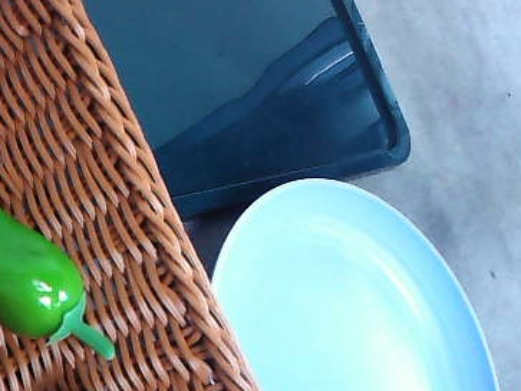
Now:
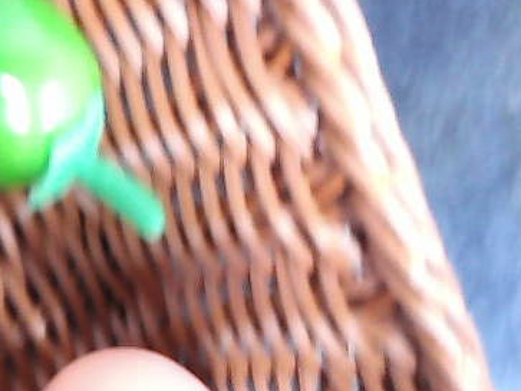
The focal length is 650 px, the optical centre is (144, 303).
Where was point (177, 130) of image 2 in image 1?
[119, 312]
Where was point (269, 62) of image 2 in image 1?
[161, 279]
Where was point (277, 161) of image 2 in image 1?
[169, 327]
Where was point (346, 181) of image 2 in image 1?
[202, 334]
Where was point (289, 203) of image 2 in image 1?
[175, 347]
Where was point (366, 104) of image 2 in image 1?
[207, 299]
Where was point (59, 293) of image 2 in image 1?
out of view
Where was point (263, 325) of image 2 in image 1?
out of view
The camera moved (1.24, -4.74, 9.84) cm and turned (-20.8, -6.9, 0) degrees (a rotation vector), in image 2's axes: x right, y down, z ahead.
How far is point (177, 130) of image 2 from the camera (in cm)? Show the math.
In image 1: (119, 312)
Lens distortion: small
With the camera's turn undone = (119, 312) rotated by (20.8, 6.9, 0) degrees = (199, 66)
Disparity in y = 66 - 130 = -64 px
Pixels from centre = 66 - 303 = -237 px
Depth = (focal length × move down - pixels from centre × move ahead) / disparity = (650 × (-4.74) - (-237) × 9.84) / (-64) = (-3081 - (-2332.08)) / (-64) = -748.92 / (-64) = 11.7 cm
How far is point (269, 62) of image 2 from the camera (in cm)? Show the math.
In image 1: (161, 279)
Lens distortion: small
With the camera's turn undone = (161, 279) rotated by (20.8, 6.9, 0) degrees = (246, 26)
Disparity in y = 26 - 62 = -36 px
Pixels from centre = 26 - 303 = -277 px
Depth = (focal length × move down - pixels from centre × move ahead) / disparity = (650 × (-4.74) - (-277) × 9.84) / (-36) = (-3081 - (-2725.68)) / (-36) = -355.32 / (-36) = 9.9 cm
